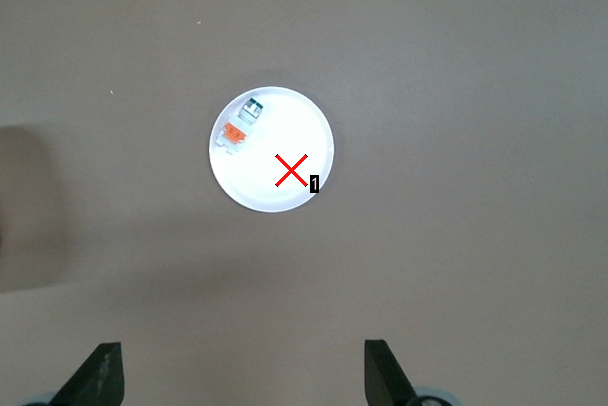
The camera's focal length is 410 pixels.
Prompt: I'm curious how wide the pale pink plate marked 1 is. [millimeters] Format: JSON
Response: {"answer_mm": 187}

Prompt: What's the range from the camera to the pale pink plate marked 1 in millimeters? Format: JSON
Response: {"answer_mm": 626}

